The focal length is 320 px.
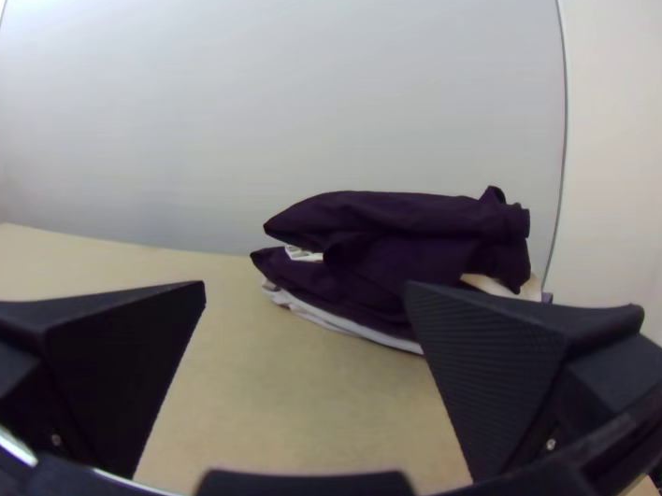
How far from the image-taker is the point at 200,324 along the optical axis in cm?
34.8

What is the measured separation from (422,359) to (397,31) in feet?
2.004

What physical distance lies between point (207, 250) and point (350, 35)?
1.881 feet

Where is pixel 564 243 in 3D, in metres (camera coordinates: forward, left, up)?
(0.682, -0.613, -0.009)

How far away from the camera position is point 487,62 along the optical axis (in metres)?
0.561

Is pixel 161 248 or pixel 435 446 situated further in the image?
pixel 161 248

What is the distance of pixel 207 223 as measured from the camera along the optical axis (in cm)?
68.6

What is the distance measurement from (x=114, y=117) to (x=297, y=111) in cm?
46.3

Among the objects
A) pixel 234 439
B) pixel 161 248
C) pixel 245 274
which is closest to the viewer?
pixel 234 439

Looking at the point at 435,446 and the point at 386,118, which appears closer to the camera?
the point at 435,446

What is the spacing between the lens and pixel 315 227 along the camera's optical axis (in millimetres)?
369

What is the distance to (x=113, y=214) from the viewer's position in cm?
68.5

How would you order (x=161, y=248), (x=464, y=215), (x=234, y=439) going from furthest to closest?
(x=161, y=248) > (x=464, y=215) > (x=234, y=439)

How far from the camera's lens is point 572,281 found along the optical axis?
2.288ft

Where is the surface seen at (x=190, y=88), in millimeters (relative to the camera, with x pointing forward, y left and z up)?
(589, 305, 344)

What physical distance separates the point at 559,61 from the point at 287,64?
0.674 meters

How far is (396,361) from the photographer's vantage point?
315 millimetres

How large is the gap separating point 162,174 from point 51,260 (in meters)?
0.327

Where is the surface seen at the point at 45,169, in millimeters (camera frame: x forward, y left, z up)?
(648, 842, 202)

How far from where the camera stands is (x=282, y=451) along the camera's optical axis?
0.201 metres

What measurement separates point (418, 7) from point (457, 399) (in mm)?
727

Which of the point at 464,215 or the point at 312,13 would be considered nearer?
the point at 464,215

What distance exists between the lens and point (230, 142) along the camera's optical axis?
0.629 meters
